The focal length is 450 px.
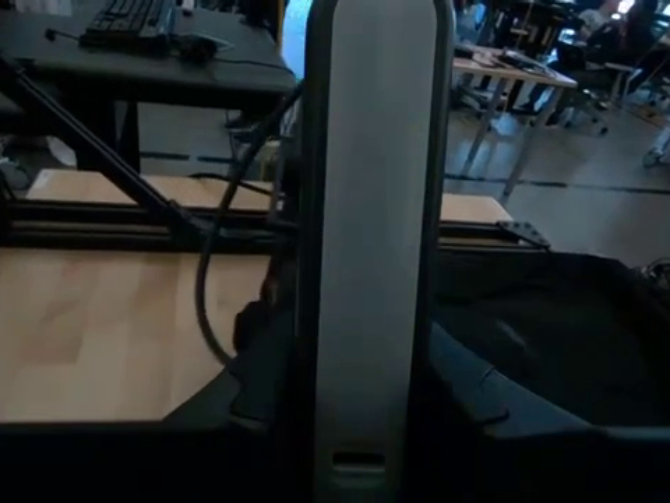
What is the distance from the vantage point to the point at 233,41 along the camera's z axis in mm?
977

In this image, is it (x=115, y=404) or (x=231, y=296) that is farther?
(x=231, y=296)

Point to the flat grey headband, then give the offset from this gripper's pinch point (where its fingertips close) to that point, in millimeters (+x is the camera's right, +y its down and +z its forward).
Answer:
(369, 281), offset (3, -14, -39)

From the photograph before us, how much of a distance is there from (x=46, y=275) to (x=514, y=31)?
4179 millimetres

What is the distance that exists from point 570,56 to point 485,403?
462.7 cm

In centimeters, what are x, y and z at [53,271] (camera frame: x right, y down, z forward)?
(-30.9, 2.2, 47.3)

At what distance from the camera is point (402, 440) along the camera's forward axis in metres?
0.076

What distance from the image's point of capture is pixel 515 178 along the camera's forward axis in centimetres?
309.5

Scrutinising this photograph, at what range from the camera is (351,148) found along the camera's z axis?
0.221 ft

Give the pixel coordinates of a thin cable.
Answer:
[204, 291]

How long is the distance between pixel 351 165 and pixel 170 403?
14.87 inches

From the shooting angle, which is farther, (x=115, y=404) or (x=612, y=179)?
(x=612, y=179)

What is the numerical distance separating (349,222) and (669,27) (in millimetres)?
5450

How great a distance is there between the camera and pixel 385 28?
0.065 meters

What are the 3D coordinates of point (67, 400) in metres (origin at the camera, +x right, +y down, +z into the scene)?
(-0.226, 0.126, 0.364)

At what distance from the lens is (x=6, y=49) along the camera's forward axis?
28.88 inches

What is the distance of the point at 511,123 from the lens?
4.047 meters

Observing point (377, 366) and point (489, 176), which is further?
point (489, 176)

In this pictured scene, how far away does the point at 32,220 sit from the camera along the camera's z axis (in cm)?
51.4
